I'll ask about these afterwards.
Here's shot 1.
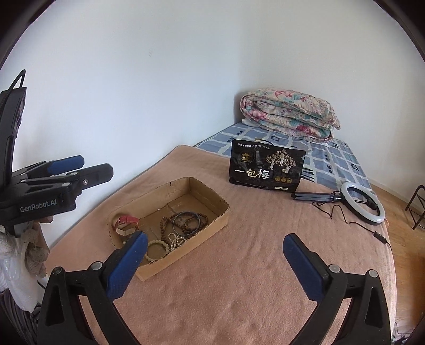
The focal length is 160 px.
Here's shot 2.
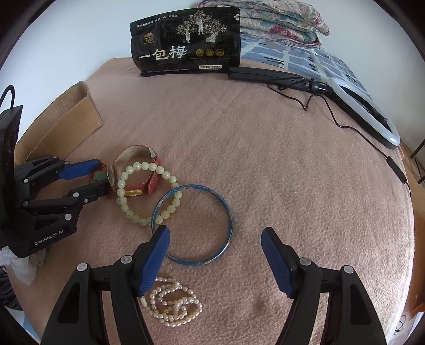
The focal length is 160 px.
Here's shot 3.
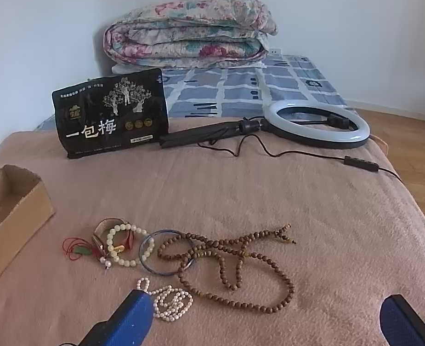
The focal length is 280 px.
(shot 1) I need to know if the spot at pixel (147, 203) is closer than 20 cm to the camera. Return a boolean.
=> False
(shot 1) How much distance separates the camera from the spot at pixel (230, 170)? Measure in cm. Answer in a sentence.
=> I'd say 51.7 cm.
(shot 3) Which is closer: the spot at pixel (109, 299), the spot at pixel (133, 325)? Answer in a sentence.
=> The spot at pixel (133, 325) is in front.
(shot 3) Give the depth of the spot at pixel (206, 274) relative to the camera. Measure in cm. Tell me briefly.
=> Around 30.8 cm.
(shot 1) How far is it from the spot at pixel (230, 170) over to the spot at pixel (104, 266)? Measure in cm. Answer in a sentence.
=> It comes to 47.4 cm.
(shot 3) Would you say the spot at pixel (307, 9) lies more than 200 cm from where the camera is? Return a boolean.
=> False
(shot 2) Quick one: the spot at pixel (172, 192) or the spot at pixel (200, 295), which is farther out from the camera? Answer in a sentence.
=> The spot at pixel (172, 192) is the farther one.
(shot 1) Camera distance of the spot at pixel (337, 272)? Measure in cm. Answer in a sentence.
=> It's 5.9 cm away.
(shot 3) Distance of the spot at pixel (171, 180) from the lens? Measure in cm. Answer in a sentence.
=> The depth is 47.0 cm.
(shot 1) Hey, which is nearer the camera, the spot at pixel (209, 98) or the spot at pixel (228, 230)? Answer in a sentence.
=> The closer one is the spot at pixel (228, 230).
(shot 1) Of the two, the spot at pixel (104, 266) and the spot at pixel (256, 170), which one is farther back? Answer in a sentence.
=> The more distant is the spot at pixel (256, 170).
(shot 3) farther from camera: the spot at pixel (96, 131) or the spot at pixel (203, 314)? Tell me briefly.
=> The spot at pixel (96, 131), by depth.
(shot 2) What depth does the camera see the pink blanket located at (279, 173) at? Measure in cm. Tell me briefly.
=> Maybe 16.1 cm.
